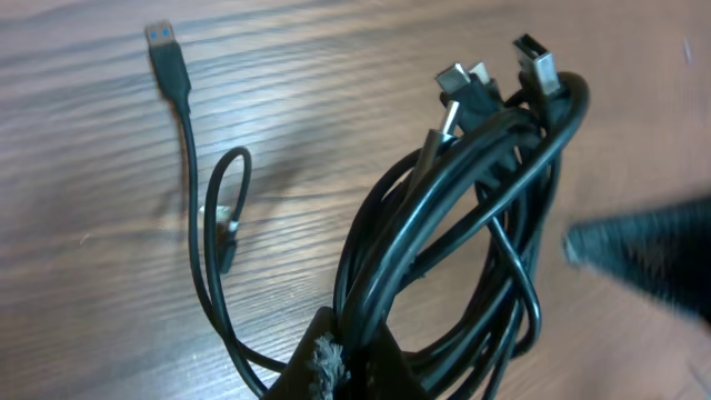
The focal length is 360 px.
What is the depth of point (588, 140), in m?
0.36
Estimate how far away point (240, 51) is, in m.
0.21
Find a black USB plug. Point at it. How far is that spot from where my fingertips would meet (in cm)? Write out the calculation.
Where the fingertips would meet: pixel (352, 328), depth ~ 9.5 cm
Black USB plug: pixel (163, 48), depth ~ 18.9 cm
Forward = object depth - fingertip depth = 18.9 - 9.5 = 9.4 cm
Right of the fingertips ~ -10.1 cm
Down from the fingertips ~ -11.4 cm
Total distance = sqrt(forward**2 + right**2 + down**2) = sqrt(9.4**2 + (-10.1)**2 + (-11.4)**2) = 17.9 cm
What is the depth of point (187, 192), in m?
0.20
